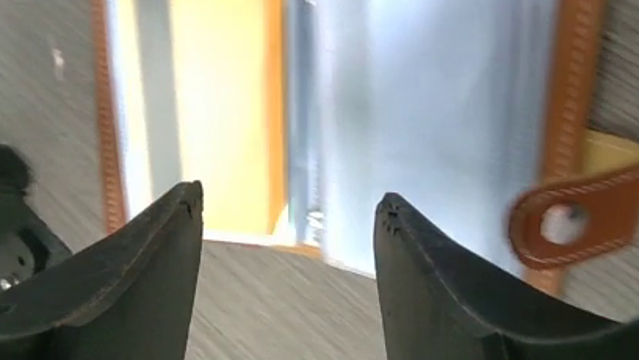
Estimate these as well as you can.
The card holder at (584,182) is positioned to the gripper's right.
